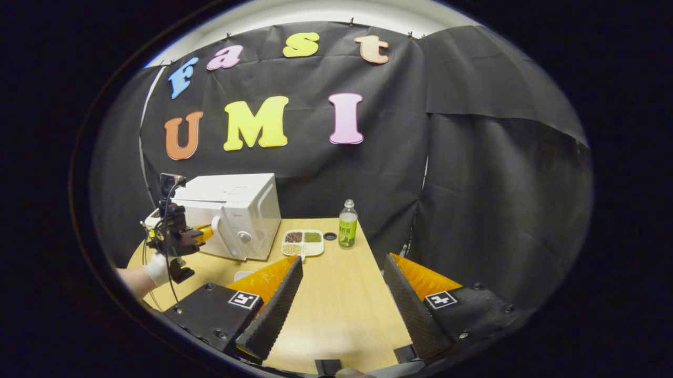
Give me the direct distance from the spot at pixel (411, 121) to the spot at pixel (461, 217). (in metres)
I get 0.580 m.
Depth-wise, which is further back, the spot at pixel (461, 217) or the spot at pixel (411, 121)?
It's the spot at pixel (411, 121).
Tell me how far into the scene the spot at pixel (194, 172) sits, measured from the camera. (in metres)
0.709 m from the camera.
